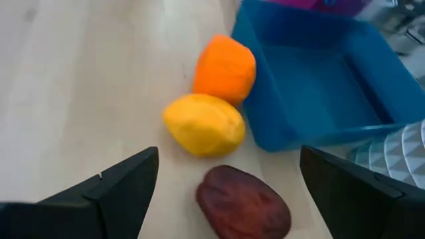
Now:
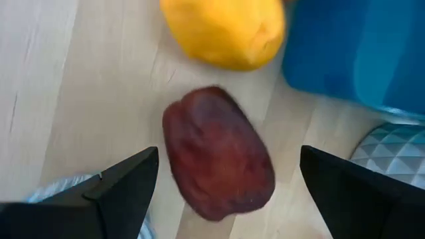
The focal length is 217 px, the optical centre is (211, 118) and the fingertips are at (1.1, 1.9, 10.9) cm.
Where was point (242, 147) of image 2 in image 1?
[254, 190]
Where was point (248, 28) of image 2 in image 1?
[222, 124]
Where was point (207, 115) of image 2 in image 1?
[223, 179]
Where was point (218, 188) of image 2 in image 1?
[251, 224]
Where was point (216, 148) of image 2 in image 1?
[238, 198]
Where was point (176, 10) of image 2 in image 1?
[181, 131]
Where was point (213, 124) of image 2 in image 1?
[229, 183]
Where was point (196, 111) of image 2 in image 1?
[215, 183]
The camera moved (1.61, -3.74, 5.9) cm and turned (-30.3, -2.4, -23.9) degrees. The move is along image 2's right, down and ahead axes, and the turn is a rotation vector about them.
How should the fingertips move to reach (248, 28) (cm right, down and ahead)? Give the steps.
Match in image 1: (222, 124)
Lens distortion: small
Without the rotation = (222, 124) rotated by (30.3, 2.4, 23.9) degrees = (256, 10)
Disparity in y = 10 - 28 = -18 px
Pixels from centre = 10 - 118 = -108 px
Depth = (focal length × move down - pixels from centre × move ahead) / disparity = (217 × (-3.74) - (-108) × 5.9) / (-18) = (-811.58 - (-637.2)) / (-18) = -174.38 / (-18) = 9.7 cm
Right of the camera = (x - centre x) × depth / focal length = (248 - 211) × 9.7 / 217 = 1.7 cm
Down from the camera = (y - centre y) × depth / focal length = (28 - 118) × 9.7 / 217 = -4.0 cm
From the fingertips = (right, down, depth) - fingertips = (1.7, -4.0, 9.7) - (1.1, 1.9, 10.9) = (0.6, -5.9, -1.2) cm
Would the fingertips close on that exact spot? no
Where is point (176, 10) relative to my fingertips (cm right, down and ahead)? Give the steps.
Match in image 1: (181, 131)
Lens distortion: small
Without the rotation = (181, 131) rotated by (30.3, 2.4, 23.9) degrees = (210, -2)
Disparity in x = 210 - 176 = 34 px
Pixels from centre = 210 - 211 = -1 px
Depth = (focal length × move right - pixels from centre × move ahead) / disparity = (217 × 1.61 - (-1) × 5.9) / 34 = (349.37 - (-5.9)) / 34 = 355.27 / 34 = 10.4 cm
Right of the camera = (x - centre x) × depth / focal length = (176 - 211) × 10.4 / 217 = -1.7 cm
Down from the camera = (y - centre y) × depth / focal length = (10 - 118) × 10.4 / 217 = -5.2 cm
From the fingertips = (right, down, depth) - fingertips = (-1.7, -5.2, 10.4) - (1.1, 1.9, 10.9) = (-2.8, -7.1, -0.5) cm
Would the fingertips close on that exact spot? no
